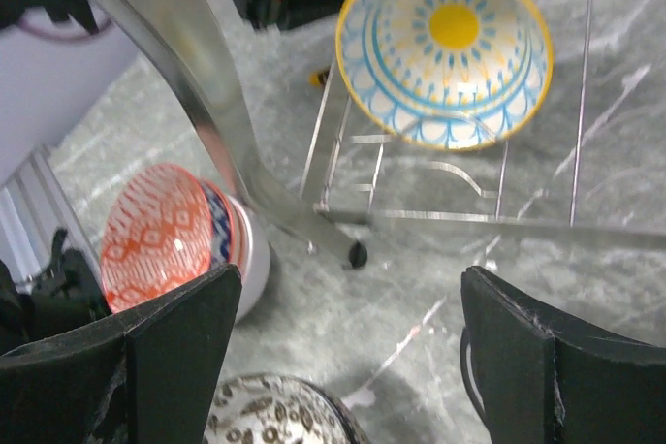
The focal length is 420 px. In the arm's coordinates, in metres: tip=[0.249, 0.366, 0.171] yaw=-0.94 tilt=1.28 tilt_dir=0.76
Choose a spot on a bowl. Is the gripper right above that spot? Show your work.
Bowl: at (445, 51)
Spot straight below the gripper: (451, 330)
Error right in the picture ~ 0.028 m
Error up in the picture ~ 0.158 m
Picture right, in the arm's axes = (cos(yaw), sin(yaw)) = (cos(-0.94), sin(-0.94)) = (0.590, -0.808)
Picture up, in the arm's axes = (-sin(yaw), cos(yaw)) = (0.808, 0.590)
Move = error right * picture right + error up * picture up = 0.028 * (0.590, -0.808) + 0.158 * (0.808, 0.590) = (0.144, 0.071) m
Target = tip + move = (0.249, 0.366) + (0.144, 0.071) = (0.393, 0.437) m
Length of the move = sqrt(0.144**2 + 0.071**2) = 0.161 m
Lined up (within 0.02 m)? 0.161 >= 0.02, so no
